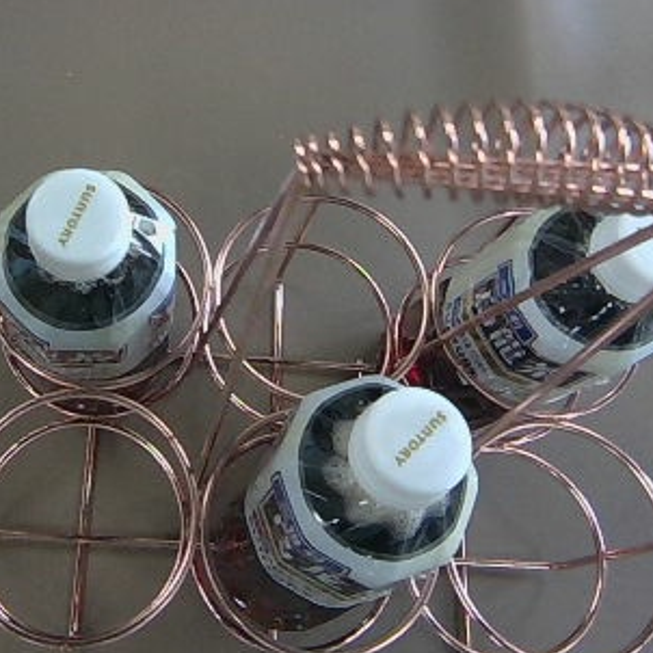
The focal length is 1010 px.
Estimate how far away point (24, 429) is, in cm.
47.4
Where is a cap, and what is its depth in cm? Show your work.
Position in the image: (76, 210)
Opposite edges: (78, 169), (78, 282)
Span in pixels = 282 - 169 = 113 px
Real span ≈ 3.3 cm
Depth = focal length × real span / span in pixels = 1010 × 3.3 / 113 = 29.5 cm
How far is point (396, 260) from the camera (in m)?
0.526
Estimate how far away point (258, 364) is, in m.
0.496
